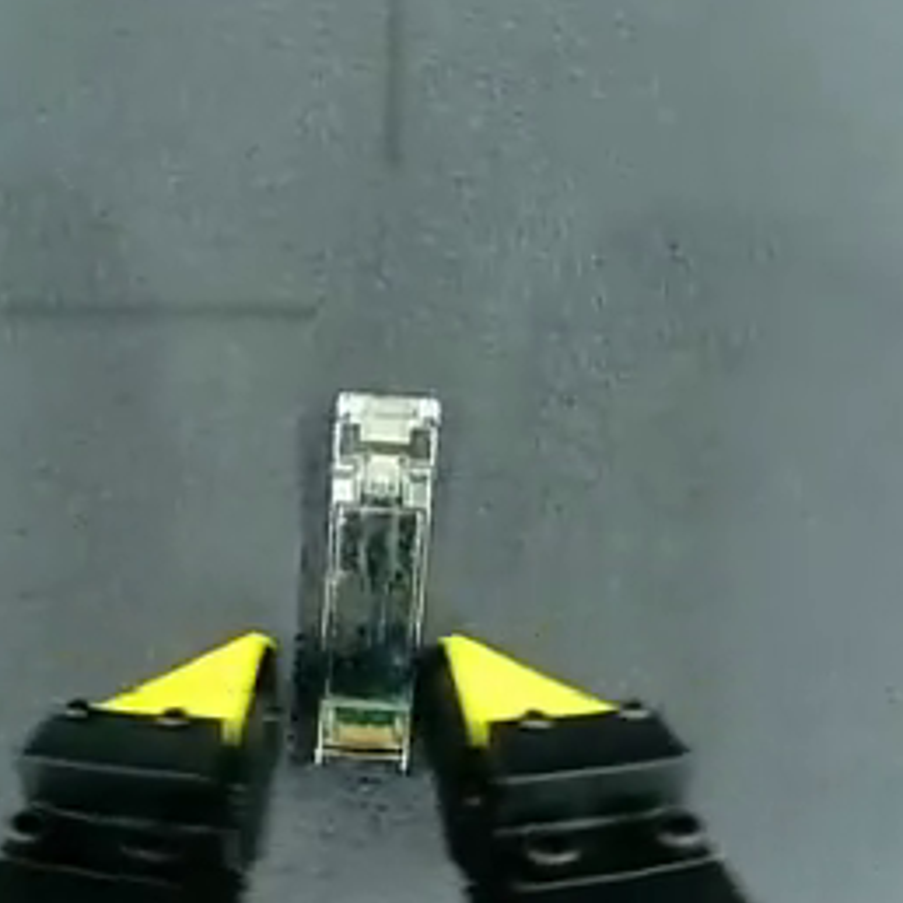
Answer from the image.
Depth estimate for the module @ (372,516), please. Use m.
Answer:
0.107 metres
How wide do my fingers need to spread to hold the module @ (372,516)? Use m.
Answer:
0.016 metres
